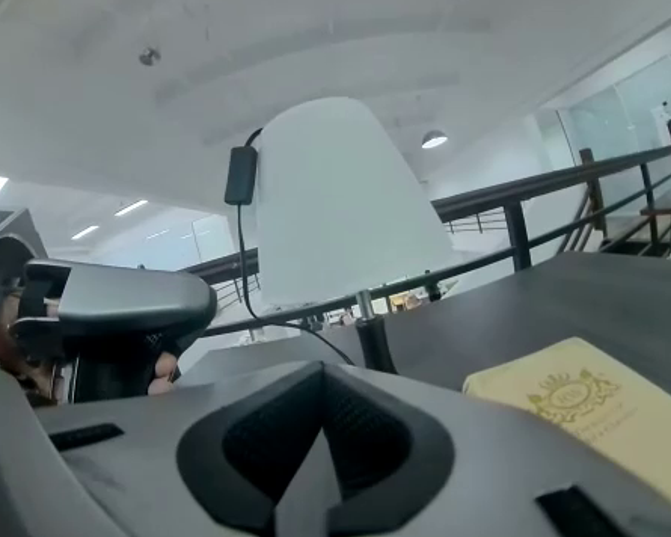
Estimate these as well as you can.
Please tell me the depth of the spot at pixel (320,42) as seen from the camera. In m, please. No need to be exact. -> About 2.20 m from the camera.
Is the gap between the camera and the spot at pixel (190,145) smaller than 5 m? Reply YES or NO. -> YES.
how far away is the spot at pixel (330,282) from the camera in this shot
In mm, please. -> I'd estimate 169 mm.
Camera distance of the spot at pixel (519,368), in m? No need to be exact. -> Roughly 0.20 m.
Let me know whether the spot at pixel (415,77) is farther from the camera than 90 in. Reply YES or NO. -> YES.
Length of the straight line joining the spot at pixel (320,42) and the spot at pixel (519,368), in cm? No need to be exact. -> Somewhere around 369 cm.
